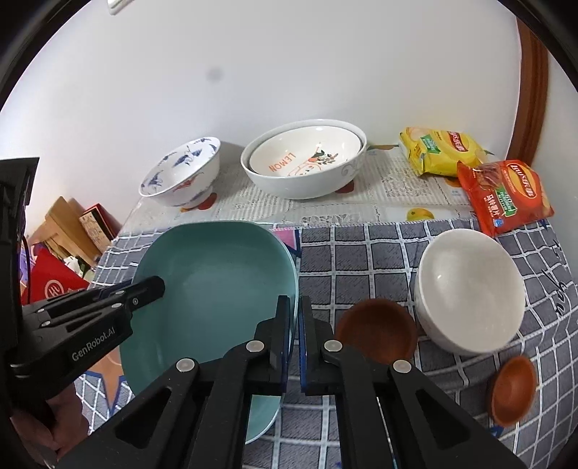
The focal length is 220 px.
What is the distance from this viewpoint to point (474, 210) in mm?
225

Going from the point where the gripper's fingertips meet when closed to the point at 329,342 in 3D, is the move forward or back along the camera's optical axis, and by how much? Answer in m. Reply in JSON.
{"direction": "back", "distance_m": 0.052}

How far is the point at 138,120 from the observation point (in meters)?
0.362

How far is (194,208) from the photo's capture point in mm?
387

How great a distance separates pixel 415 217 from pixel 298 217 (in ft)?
0.509

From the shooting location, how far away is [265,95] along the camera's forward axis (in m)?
0.344

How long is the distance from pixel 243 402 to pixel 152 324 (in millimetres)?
139

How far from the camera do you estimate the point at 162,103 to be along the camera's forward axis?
340mm

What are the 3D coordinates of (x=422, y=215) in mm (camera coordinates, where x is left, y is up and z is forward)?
(-169, 39, 255)

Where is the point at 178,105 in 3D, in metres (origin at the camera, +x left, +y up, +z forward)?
(0.237, 0.290, 0.349)

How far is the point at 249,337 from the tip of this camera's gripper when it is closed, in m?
0.037

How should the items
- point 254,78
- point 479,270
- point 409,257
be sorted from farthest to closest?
point 254,78 > point 409,257 > point 479,270

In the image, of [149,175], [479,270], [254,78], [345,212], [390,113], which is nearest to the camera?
[479,270]

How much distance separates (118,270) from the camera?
322 mm

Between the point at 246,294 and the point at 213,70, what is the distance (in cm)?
40.8

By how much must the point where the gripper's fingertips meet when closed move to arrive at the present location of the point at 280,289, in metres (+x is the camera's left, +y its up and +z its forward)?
(0.009, 0.010, 0.005)

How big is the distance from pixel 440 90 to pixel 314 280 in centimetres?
43.1

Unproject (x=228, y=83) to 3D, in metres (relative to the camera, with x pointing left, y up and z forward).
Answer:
(0.121, 0.304, 0.321)

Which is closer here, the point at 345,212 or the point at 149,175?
the point at 345,212

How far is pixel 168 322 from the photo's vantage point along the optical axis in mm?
150

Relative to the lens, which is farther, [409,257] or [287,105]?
[287,105]

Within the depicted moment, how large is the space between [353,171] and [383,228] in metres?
0.086

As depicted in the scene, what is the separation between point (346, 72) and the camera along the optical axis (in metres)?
0.297

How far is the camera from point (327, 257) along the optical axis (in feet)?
0.837

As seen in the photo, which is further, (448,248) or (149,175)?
(149,175)

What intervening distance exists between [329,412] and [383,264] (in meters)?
0.164

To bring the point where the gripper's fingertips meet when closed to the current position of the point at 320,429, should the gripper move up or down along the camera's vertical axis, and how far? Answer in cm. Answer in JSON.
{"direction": "down", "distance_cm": 12.5}
